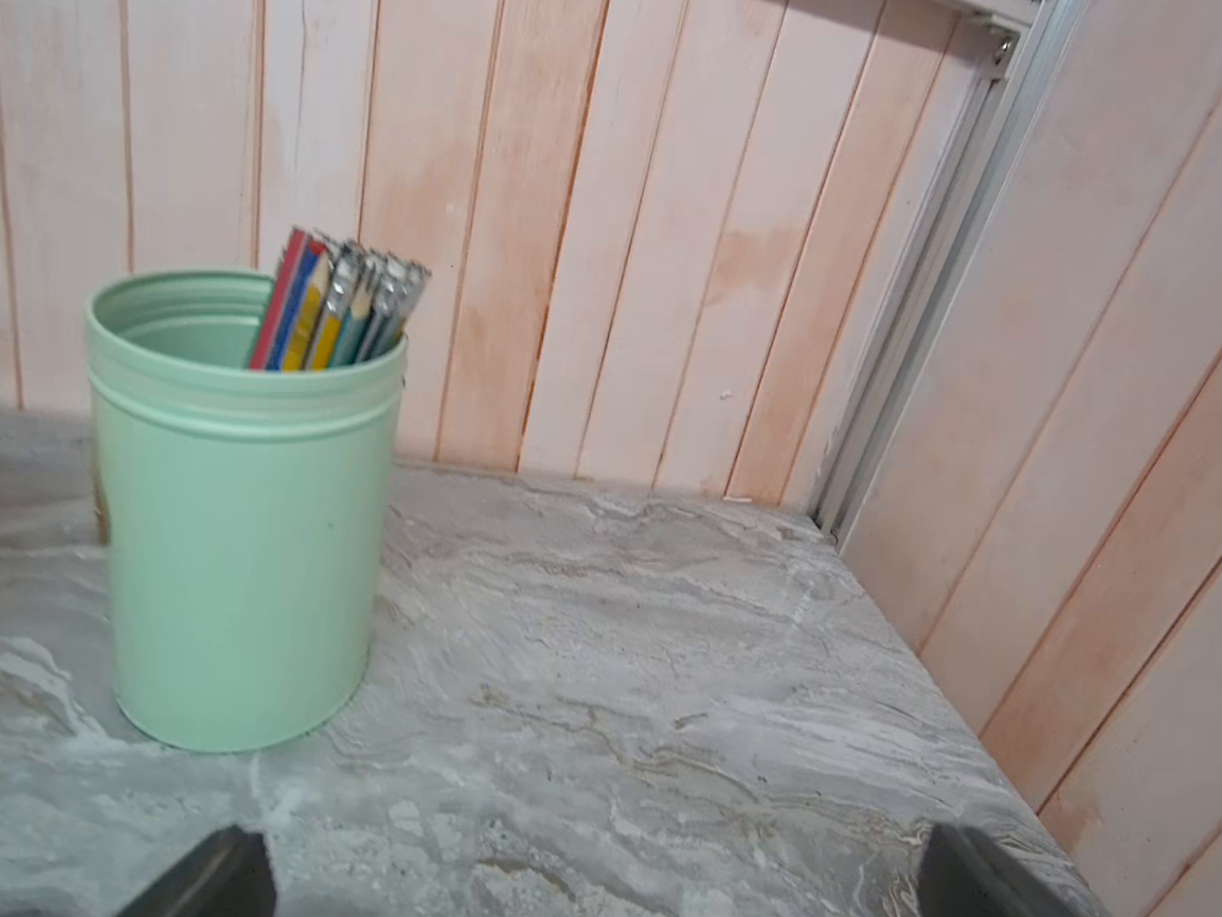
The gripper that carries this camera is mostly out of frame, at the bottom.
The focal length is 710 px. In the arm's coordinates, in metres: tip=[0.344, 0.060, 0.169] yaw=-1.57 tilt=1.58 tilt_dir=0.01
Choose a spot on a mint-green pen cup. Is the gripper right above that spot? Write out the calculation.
Mint-green pen cup: at (243, 461)
Going straight down, the gripper lands: below the picture
Gap right in the picture ≈ -0.118 m
Gap up in the picture ≈ 0.155 m
Picture right, in the arm's axes = (cos(yaw), sin(yaw)) = (cos(-1.57), sin(-1.57)) = (0.001, -1.000)
Picture up, in the arm's axes = (-sin(yaw), cos(yaw)) = (1.000, 0.001)
Move = gap right · picture right + gap up · picture up = -0.118 · (0.001, -1.000) + 0.155 · (1.000, 0.001) = (0.155, 0.118) m
New position = tip + move = (0.344, 0.060) + (0.155, 0.118) = (0.499, 0.178) m
Length of the move = √(0.155² + 0.118²) = 0.195 m
Lined up (within 0.02 m)? 0.195 ≥ 0.02, so no
